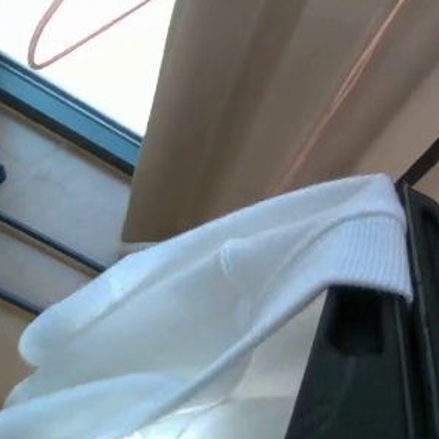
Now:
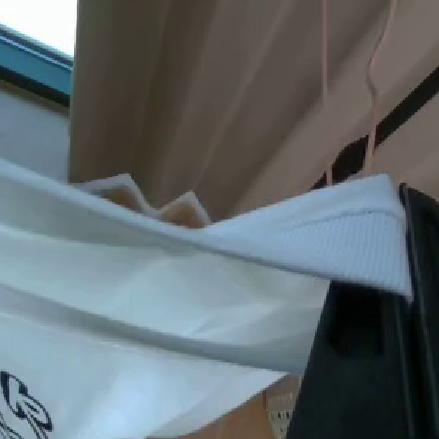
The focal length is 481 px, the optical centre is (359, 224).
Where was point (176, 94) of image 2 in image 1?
[225, 168]
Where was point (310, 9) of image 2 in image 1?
[345, 99]
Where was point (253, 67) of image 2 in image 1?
[293, 147]
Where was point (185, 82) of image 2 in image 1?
[234, 158]
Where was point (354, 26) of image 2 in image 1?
[382, 114]
